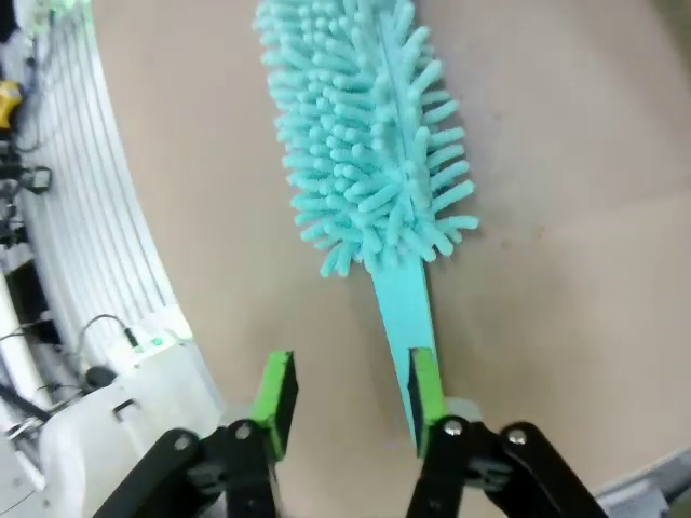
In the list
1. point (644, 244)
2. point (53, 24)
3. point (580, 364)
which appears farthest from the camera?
point (53, 24)

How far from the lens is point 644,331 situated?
21.5 cm

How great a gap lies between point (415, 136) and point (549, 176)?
0.090 metres

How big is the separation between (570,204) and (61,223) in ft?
2.474

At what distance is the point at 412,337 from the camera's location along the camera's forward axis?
0.256 metres

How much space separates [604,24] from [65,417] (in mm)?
561

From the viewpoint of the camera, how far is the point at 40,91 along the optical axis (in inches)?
21.89

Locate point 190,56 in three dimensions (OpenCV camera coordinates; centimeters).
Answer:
(-13.5, -18.2, 28.6)

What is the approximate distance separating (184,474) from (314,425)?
0.794 ft

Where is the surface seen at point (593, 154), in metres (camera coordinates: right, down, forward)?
(0.160, -0.072, 0.210)

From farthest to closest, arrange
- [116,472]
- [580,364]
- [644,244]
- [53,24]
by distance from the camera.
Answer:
[53,24], [116,472], [580,364], [644,244]

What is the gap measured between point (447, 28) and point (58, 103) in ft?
2.295

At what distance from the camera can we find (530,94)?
21.6 centimetres

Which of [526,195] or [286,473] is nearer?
[526,195]

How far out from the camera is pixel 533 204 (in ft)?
0.749

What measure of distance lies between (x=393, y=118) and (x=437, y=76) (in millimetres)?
43

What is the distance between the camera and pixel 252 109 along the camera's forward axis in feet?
0.907

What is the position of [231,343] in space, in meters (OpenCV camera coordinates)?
(-0.098, 0.066, 0.319)

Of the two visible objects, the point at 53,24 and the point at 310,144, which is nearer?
the point at 310,144

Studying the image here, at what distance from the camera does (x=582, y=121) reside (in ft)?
0.683

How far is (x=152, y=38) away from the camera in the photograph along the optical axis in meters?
0.296

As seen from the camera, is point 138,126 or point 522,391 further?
point 138,126

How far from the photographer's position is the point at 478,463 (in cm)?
8.7
